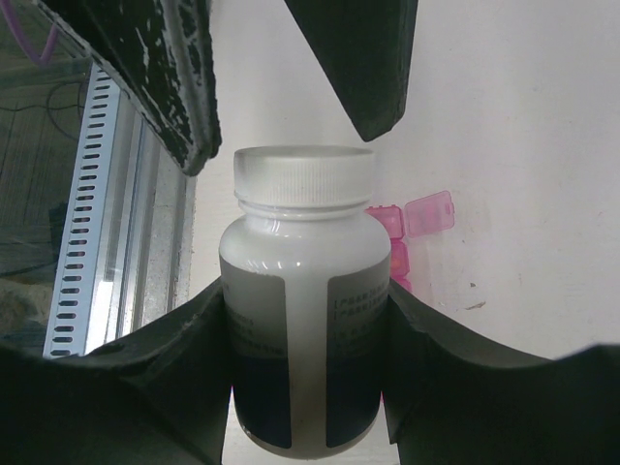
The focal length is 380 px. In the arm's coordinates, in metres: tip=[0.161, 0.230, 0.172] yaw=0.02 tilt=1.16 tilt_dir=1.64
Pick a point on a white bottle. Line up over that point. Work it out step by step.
White bottle: pixel (304, 261)
Spot straight below the gripper: (307, 279)
Error right in the picture ≈ 0.007 m
Error up in the picture ≈ -0.004 m
Picture right, in the arm's axes = (cos(yaw), sin(yaw)) = (cos(0.02), sin(0.02)) = (1.000, 0.020)
Picture up, in the arm's axes = (-sin(yaw), cos(yaw)) = (-0.020, 1.000)
Move = error right · picture right + error up · picture up = 0.007 · (1.000, 0.020) + (-0.004) · (-0.020, 1.000) = (0.007, -0.004) m
Target = tip + move = (0.161, 0.230) + (0.007, -0.004) = (0.168, 0.226) m
Length of the move = √(0.007² + (-0.004)²) = 0.008 m
Lined up already (within 0.02 m)? 0.008 < 0.02, so yes
